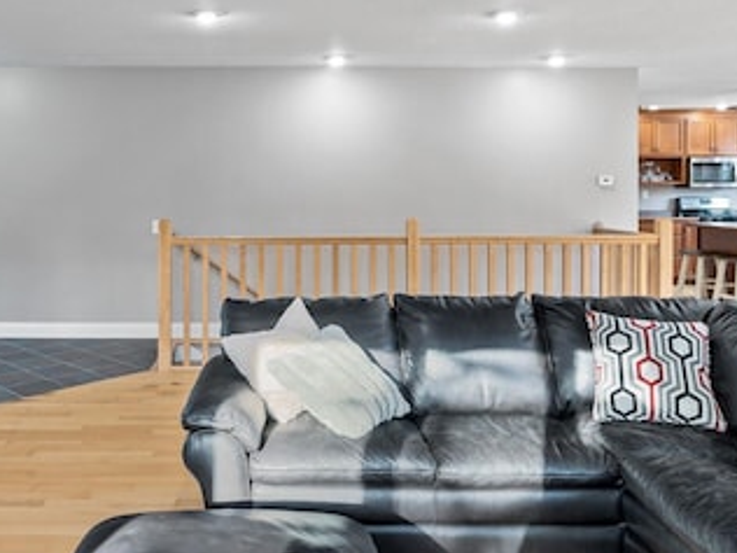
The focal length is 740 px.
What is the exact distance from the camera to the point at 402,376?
3341mm

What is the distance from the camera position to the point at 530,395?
10.9ft

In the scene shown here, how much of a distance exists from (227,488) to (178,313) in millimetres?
4260

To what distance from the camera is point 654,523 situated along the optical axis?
2612 mm

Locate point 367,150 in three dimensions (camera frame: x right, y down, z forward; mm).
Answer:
(-25, -1190, 6855)

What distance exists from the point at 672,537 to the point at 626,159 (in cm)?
525

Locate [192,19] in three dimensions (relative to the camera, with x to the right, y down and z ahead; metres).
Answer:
(-1.18, -1.72, 4.70)

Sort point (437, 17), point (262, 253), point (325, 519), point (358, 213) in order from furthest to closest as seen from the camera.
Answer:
point (358, 213) > point (262, 253) > point (437, 17) > point (325, 519)

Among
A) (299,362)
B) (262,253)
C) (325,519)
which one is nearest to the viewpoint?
(325,519)

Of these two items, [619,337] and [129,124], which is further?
[129,124]

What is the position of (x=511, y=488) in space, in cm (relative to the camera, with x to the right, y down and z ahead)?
(49, 73, 276)

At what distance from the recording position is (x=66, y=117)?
6437 mm

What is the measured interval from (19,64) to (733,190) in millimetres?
9778

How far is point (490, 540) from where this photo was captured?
2.79 m

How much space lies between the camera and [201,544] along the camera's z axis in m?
2.05

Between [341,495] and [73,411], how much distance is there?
254 cm

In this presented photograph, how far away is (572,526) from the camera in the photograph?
2822mm

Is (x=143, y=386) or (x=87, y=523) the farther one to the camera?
(x=143, y=386)

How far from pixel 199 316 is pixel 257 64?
237 cm

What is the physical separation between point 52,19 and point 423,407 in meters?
3.51

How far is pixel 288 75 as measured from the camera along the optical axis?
6.66 metres

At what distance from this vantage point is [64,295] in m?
6.64

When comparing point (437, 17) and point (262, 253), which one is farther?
point (262, 253)
